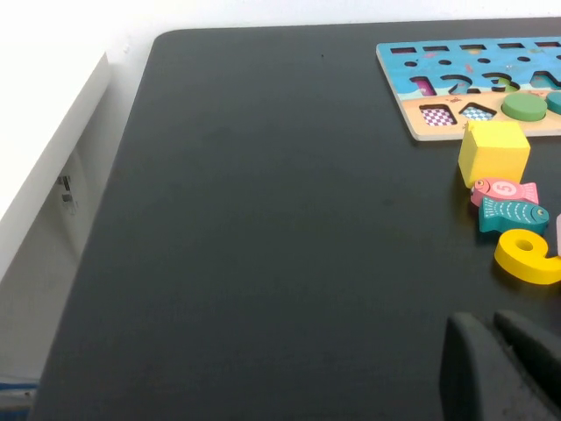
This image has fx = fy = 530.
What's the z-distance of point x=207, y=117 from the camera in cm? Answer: Point x=207, y=117 lies at roughly 48.3cm from the camera.
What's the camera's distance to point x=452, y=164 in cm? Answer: The scene depth at point x=452, y=164 is 42.4cm.
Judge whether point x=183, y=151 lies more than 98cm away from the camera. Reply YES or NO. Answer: NO
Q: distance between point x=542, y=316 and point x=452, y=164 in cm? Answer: Straight-line distance, point x=542, y=316 to point x=452, y=164: 15.4cm.
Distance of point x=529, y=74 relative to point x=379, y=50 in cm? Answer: The 3D distance between point x=379, y=50 and point x=529, y=74 comes to 15.7cm.
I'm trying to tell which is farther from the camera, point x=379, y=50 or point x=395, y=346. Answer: Of point x=379, y=50 and point x=395, y=346, the one with the larger depth is point x=379, y=50.
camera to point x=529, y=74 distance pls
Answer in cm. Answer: The estimated depth of point x=529, y=74 from the camera is 54.2cm.
